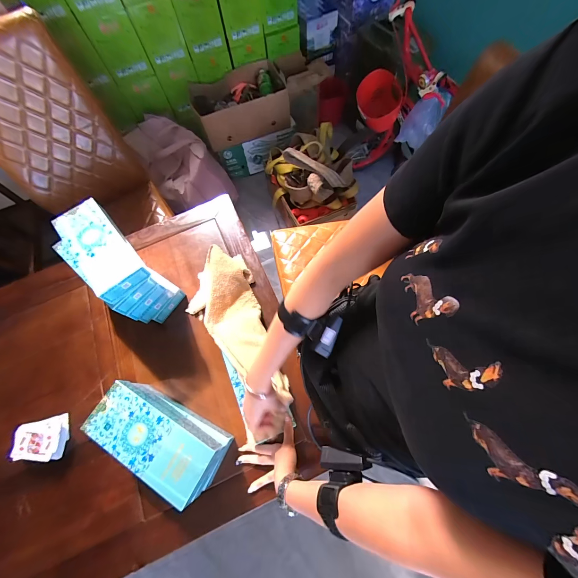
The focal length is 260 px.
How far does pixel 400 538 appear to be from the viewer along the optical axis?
0.267 meters

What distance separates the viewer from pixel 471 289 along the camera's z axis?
0.181 metres

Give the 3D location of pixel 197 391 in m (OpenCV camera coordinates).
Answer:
(-0.208, 0.234, 0.600)

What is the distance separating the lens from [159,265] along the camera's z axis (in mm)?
736

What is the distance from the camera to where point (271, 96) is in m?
1.419

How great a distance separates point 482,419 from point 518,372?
0.040 meters

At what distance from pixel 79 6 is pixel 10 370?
1512mm

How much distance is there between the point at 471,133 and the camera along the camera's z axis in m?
0.178

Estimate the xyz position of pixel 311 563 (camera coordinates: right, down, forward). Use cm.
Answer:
(9.0, 109.9, 105.7)

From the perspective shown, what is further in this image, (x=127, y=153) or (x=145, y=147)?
(x=145, y=147)

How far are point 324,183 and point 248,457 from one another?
1114 mm

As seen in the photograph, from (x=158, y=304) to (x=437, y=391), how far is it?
0.598 meters

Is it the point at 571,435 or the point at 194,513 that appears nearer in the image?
the point at 571,435

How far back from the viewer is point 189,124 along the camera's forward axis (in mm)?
1628

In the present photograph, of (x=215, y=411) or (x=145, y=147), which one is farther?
(x=145, y=147)

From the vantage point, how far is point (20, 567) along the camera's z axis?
496mm

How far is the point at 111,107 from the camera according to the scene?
146.8 cm

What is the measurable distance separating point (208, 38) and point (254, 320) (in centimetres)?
163.3

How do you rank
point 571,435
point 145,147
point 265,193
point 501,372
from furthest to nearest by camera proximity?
point 265,193 → point 145,147 → point 501,372 → point 571,435

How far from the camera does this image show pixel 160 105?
1.496 meters

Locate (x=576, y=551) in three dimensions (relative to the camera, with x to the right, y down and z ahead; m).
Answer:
(0.146, 0.134, 0.135)

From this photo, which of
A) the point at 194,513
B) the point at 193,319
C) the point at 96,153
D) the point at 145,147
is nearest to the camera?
the point at 194,513

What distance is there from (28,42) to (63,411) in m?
1.061
